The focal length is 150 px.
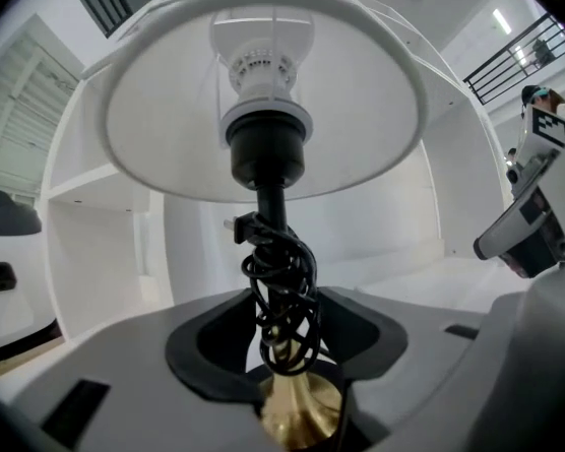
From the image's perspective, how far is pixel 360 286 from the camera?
0.359 metres

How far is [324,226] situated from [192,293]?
14.44 inches

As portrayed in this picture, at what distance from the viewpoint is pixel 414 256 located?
1.246 ft

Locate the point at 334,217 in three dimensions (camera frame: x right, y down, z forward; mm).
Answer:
(134, -20, 380)

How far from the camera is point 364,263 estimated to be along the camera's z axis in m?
0.369

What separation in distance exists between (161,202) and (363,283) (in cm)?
57.6

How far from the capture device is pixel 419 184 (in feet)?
1.323

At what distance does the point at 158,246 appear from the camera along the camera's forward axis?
348mm

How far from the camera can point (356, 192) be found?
38.6 cm

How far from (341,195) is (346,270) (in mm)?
196

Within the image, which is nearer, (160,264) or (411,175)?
(160,264)

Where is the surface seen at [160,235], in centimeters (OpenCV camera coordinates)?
(-32.6, 2.8, 35.0)

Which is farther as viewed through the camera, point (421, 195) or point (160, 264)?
point (421, 195)

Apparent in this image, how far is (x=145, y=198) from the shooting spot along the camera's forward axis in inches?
13.55

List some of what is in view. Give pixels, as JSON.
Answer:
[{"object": "black cord", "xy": [283, 294]}]

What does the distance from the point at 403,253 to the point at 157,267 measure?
2.284ft

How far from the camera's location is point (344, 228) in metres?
0.380
